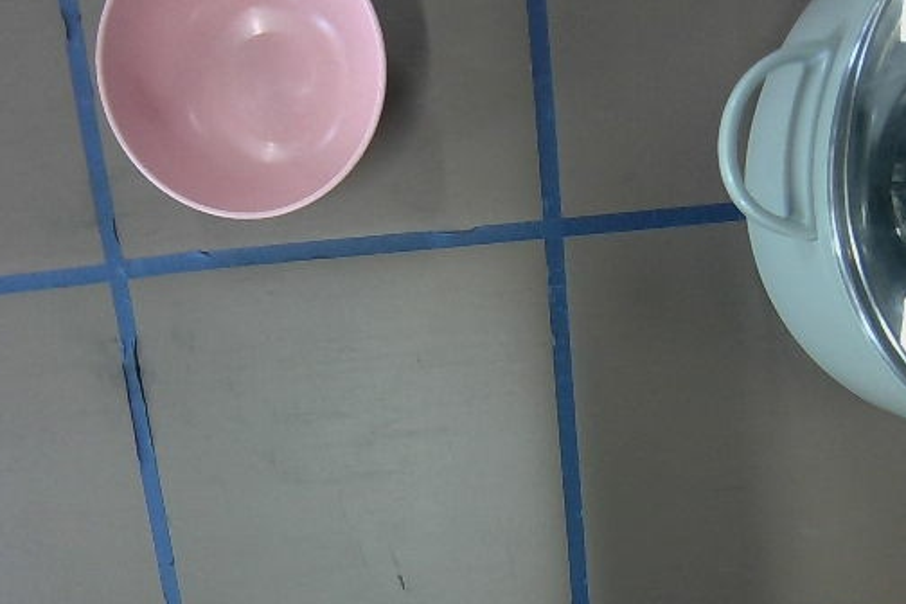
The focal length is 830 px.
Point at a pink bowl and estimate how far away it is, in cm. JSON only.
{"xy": [238, 81], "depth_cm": 42.2}
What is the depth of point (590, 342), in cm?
44.9
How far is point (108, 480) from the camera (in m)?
0.479
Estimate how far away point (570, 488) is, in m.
0.466
